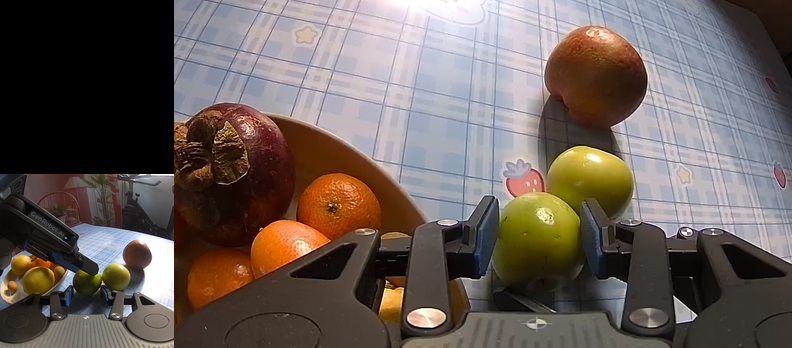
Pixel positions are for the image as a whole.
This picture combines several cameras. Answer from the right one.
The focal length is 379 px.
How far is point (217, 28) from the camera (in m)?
0.169
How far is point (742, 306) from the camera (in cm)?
5.8
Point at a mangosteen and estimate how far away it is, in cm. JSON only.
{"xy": [229, 174], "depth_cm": 9.7}
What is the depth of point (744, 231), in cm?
27.2
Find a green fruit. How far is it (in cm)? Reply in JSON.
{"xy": [538, 238], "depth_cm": 14.3}
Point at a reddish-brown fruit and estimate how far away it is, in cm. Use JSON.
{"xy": [595, 74], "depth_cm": 21.6}
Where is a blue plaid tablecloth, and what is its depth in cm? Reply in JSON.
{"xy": [342, 1], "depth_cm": 22.3}
